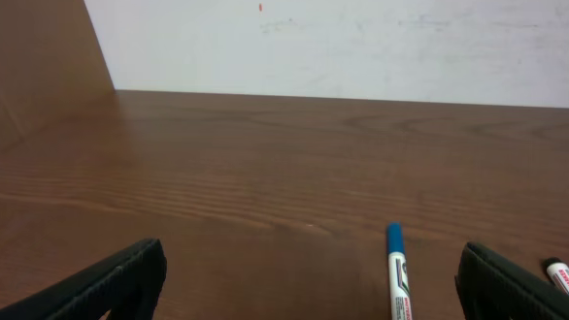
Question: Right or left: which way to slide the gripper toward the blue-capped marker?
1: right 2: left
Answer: 1

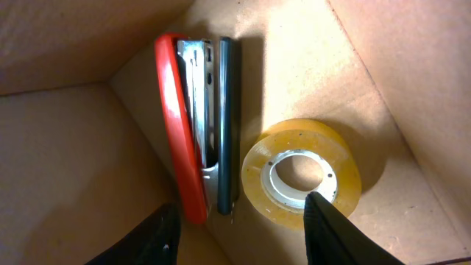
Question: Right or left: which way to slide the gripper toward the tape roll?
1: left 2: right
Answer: 2

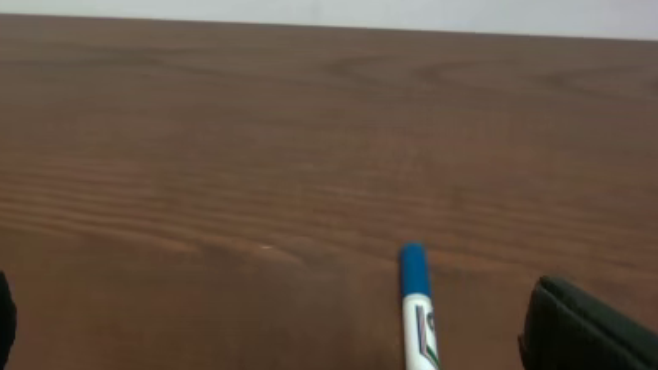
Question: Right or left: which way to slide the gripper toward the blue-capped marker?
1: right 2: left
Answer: 1

